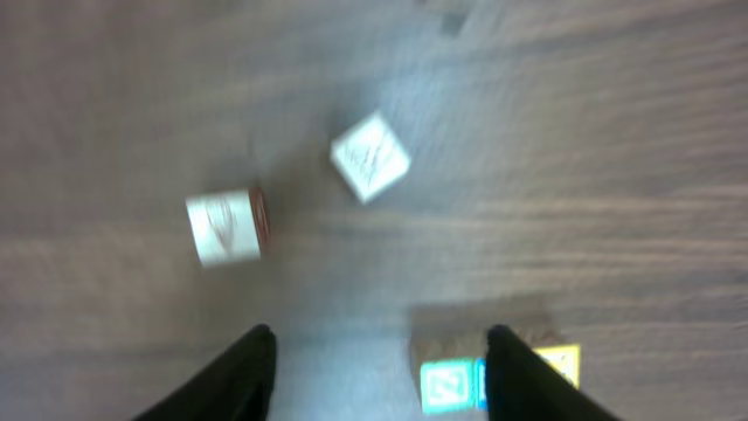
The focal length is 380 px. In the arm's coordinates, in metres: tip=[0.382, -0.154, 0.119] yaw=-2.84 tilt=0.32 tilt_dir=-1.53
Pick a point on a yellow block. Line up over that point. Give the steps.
Yellow block: at (559, 356)
Spot straight below the gripper: (354, 236)
Offset right in the picture ≈ 0.113 m
Offset up in the picture ≈ -0.064 m
Picture right, in the arm's axes = (cos(yaw), sin(yaw)) = (cos(-2.84), sin(-2.84)) = (-0.955, -0.297)
Picture up, in the arm's axes = (-sin(yaw), cos(yaw)) = (0.297, -0.955)
Move = offset right · picture right + offset up · picture up = 0.113 · (-0.955, -0.297) + (-0.064) · (0.297, -0.955) = (-0.127, 0.028) m
Target = tip + move = (0.382, -0.154) + (-0.127, 0.028) = (0.255, -0.126) m
Distance to move = √((-0.127)² + 0.028²) = 0.130 m
Lined up already (within 0.02 m)? 0.130 ≥ 0.02, so no
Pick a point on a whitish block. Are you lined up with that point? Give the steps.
Whitish block: at (369, 157)
Spot straight below the gripper: (354, 236)
Offset right in the picture ≈ 0.006 m
Offset up in the picture ≈ 0.045 m
Picture right, in the arm's axes = (cos(yaw), sin(yaw)) = (cos(-2.84), sin(-2.84)) = (-0.955, -0.297)
Picture up, in the arm's axes = (-sin(yaw), cos(yaw)) = (0.297, -0.955)
Move = offset right · picture right + offset up · picture up = 0.006 · (-0.955, -0.297) + 0.045 · (0.297, -0.955) = (0.008, -0.045) m
Target = tip + move = (0.382, -0.154) + (0.008, -0.045) = (0.390, -0.199) m
Distance to move = √(0.008² + (-0.045)²) = 0.046 m
Lined up (within 0.02 m)? 0.046 ≥ 0.02, so no
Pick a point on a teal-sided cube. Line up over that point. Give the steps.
Teal-sided cube: at (448, 374)
Spot straight below the gripper: (354, 236)
Offset right in the picture ≈ 0.049 m
Offset up in the picture ≈ -0.070 m
Picture right, in the arm's axes = (cos(yaw), sin(yaw)) = (cos(-2.84), sin(-2.84)) = (-0.955, -0.297)
Picture up, in the arm's axes = (-sin(yaw), cos(yaw)) = (0.297, -0.955)
Move = offset right · picture right + offset up · picture up = 0.049 · (-0.955, -0.297) + (-0.070) · (0.297, -0.955) = (-0.068, 0.052) m
Target = tip + move = (0.382, -0.154) + (-0.068, 0.052) = (0.314, -0.102) m
Distance to move = √((-0.068)² + 0.052²) = 0.086 m
Lined up already (within 0.02 m)? 0.086 ≥ 0.02, so no
